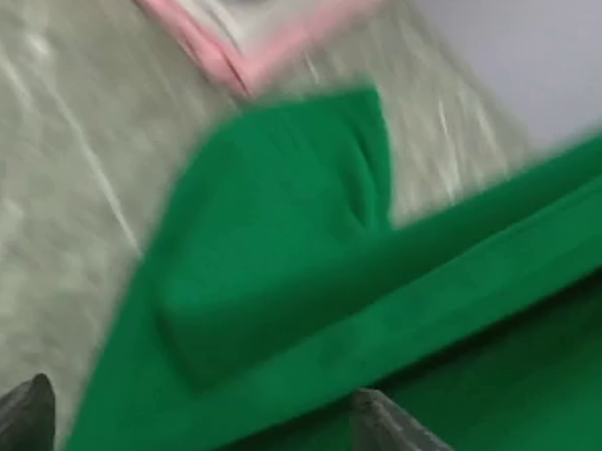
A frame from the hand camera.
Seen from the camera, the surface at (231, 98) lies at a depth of 541 mm.
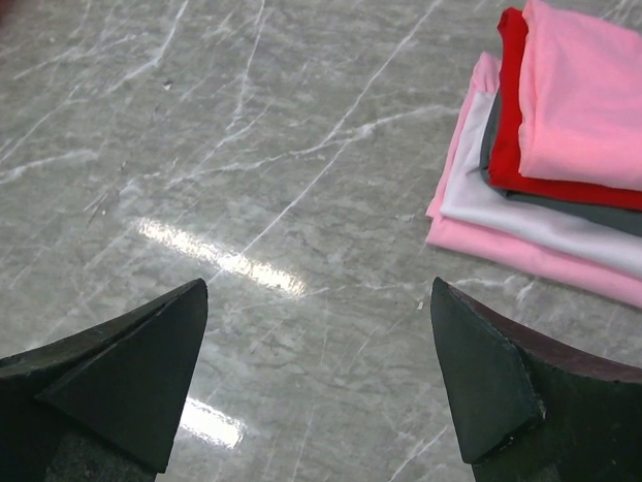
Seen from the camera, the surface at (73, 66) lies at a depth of 484 mm.
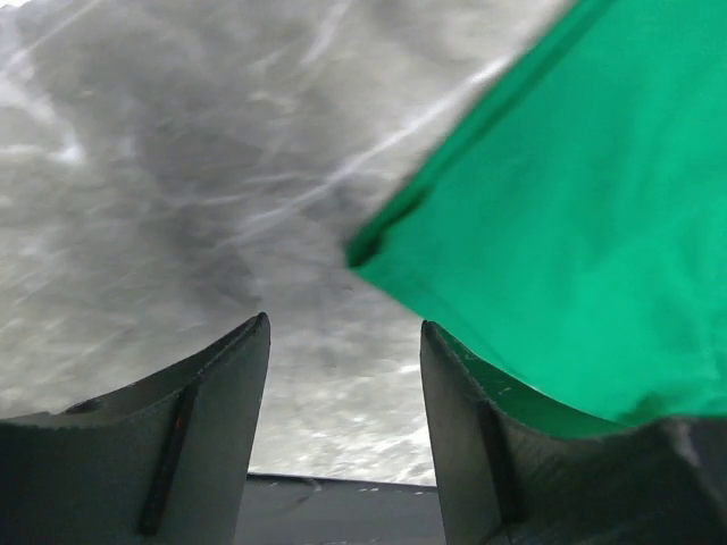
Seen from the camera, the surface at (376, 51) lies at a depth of 112 mm.
